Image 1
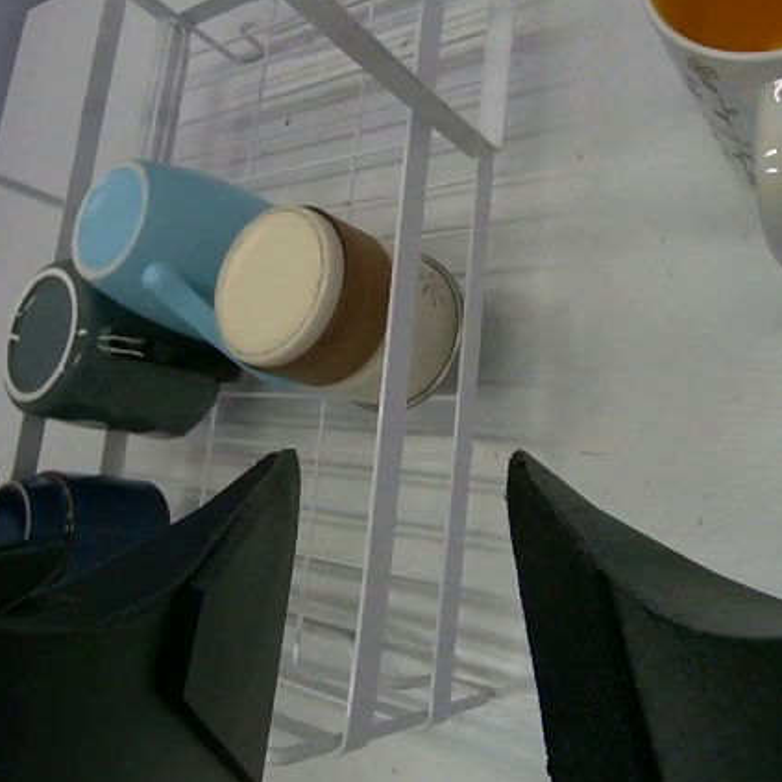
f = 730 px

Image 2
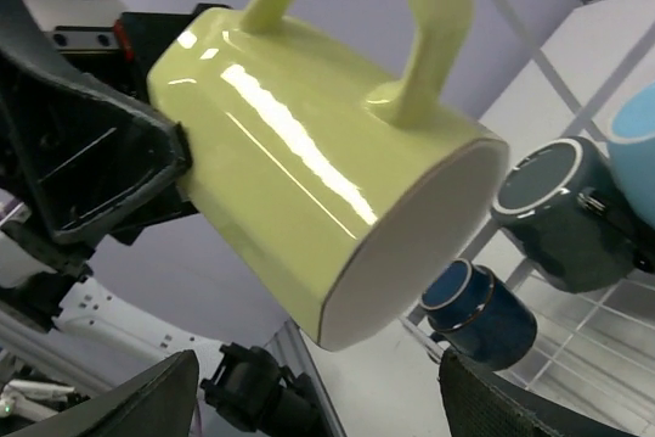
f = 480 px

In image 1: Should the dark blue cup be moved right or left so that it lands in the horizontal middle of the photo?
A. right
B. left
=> A.
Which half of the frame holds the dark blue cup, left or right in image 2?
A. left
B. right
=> B.
